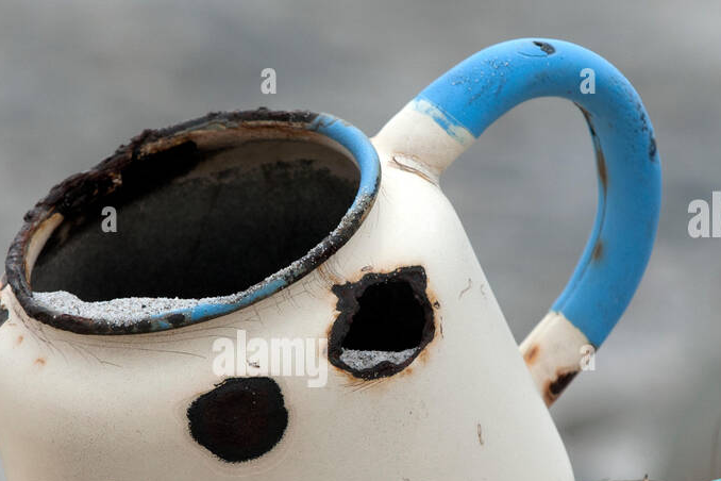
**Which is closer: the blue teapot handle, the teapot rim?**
teapot rim

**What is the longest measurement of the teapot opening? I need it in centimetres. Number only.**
10.4

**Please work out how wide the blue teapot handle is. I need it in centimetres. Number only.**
6.1

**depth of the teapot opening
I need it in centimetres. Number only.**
50.4

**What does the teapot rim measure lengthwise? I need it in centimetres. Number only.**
9.8

